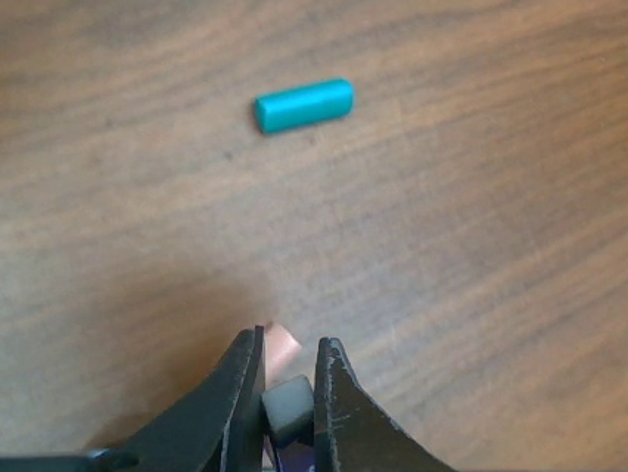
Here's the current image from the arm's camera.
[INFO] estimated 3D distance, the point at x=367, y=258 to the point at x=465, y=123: 6 cm
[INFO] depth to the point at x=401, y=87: 20 cm
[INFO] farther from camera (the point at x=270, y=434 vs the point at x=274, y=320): the point at x=274, y=320
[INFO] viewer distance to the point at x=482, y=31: 21 cm
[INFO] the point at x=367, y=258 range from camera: 20 cm
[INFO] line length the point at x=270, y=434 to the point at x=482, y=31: 16 cm
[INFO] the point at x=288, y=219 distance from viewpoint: 19 cm
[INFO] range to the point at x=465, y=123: 21 cm
